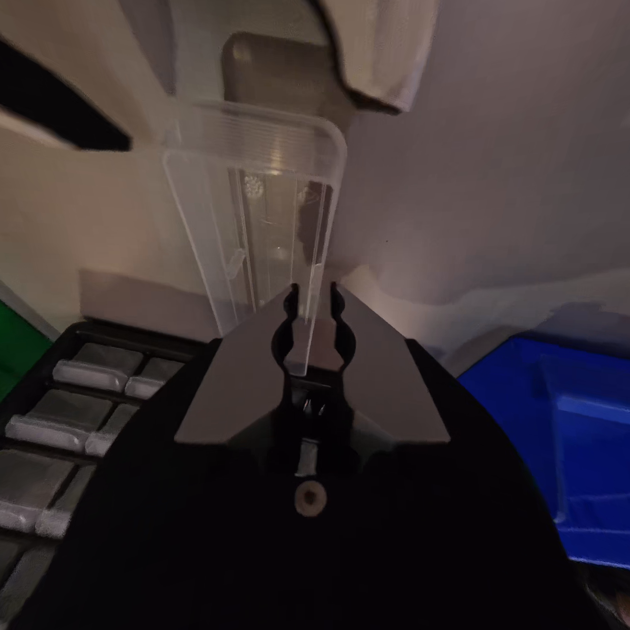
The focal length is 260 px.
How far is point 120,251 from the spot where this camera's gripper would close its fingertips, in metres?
0.134

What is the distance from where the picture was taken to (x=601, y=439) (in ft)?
0.898

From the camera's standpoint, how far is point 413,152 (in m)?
0.105

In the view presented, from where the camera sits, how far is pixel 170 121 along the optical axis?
0.110m

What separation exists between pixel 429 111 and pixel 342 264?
0.079 m

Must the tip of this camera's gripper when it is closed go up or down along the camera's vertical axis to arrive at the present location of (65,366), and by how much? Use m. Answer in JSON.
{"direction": "down", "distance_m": 0.058}

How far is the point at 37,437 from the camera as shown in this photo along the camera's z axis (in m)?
0.198

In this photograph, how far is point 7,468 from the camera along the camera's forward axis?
189 mm

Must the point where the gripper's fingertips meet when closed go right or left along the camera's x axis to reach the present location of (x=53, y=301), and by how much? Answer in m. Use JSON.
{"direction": "left", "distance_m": 0.239}

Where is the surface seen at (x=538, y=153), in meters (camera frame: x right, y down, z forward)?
(0.083, -0.060, 0.099)

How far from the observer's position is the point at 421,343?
0.663ft

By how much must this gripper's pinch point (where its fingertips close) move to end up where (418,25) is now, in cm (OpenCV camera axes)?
(1.6, -3.0, -11.2)

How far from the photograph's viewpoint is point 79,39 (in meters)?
0.094

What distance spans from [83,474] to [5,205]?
0.186 m

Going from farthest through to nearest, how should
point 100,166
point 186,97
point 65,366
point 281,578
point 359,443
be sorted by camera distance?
point 65,366 > point 100,166 > point 186,97 > point 359,443 > point 281,578

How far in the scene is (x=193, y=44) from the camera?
0.295ft

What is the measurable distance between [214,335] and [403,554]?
23.0 cm

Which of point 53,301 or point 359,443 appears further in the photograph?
point 53,301

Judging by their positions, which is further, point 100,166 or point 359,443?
point 100,166

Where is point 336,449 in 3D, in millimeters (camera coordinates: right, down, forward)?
(17, 109, 215)

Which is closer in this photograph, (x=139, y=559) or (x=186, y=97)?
(x=139, y=559)

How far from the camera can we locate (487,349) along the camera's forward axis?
0.640 feet

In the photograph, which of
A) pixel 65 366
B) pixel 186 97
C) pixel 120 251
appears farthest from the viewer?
pixel 65 366

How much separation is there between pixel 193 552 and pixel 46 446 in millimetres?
247

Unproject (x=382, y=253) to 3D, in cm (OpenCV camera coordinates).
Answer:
(3.7, -3.4, 14.5)

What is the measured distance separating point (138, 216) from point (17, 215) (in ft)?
0.282

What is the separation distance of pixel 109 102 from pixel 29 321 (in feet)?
0.978
